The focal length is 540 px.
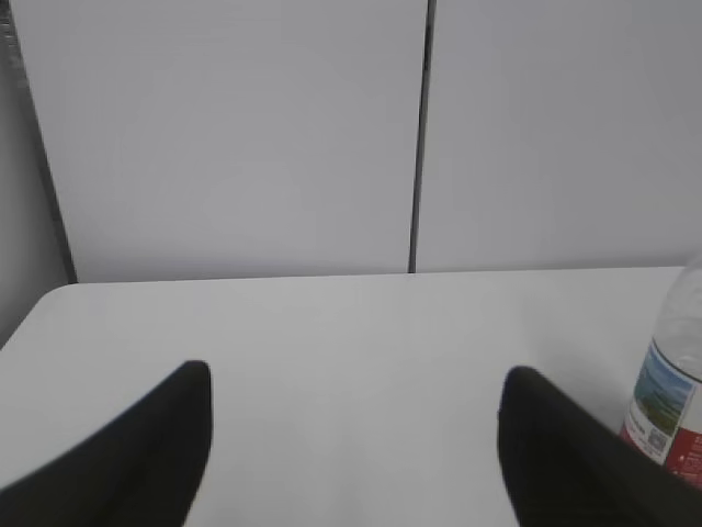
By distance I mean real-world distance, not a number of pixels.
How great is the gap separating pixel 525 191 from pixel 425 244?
0.123 metres

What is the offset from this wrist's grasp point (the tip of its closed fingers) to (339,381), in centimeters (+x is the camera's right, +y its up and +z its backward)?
(-1.2, -8.5, -34.4)

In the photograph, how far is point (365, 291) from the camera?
0.591 metres

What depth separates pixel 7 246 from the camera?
568 mm

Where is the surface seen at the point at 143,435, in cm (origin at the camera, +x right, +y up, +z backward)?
(-3.3, -3.0, -8.6)

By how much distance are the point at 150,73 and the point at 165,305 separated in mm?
233

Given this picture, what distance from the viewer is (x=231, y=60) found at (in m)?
0.519

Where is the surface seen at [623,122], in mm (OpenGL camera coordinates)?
(282, 127, -563)

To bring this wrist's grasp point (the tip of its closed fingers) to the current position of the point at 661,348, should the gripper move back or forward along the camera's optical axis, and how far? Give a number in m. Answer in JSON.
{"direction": "forward", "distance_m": 0.198}

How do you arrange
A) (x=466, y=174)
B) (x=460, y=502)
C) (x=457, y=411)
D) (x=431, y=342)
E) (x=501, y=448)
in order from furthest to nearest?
(x=466, y=174) → (x=431, y=342) → (x=457, y=411) → (x=460, y=502) → (x=501, y=448)

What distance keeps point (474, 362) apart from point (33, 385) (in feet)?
1.246

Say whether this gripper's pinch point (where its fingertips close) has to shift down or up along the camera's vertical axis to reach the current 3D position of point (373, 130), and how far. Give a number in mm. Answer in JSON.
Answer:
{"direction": "up", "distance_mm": 149}

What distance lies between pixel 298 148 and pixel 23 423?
339 mm

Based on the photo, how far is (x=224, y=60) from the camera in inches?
20.42

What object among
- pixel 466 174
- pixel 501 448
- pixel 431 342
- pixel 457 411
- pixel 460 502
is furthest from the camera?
pixel 466 174

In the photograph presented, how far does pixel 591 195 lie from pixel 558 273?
0.095 metres

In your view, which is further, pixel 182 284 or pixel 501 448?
pixel 182 284

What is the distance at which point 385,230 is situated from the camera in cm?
60.1

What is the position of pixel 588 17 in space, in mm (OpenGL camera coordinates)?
(222, 214, -510)

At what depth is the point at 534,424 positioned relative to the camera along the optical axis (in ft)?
0.328

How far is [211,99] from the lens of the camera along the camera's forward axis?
1.755 ft

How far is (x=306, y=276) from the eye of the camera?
0.632 m

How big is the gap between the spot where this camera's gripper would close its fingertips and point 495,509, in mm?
290

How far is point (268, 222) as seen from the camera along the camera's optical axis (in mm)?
598

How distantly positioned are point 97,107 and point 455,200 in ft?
1.244

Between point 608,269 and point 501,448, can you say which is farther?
point 608,269

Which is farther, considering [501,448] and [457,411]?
[457,411]
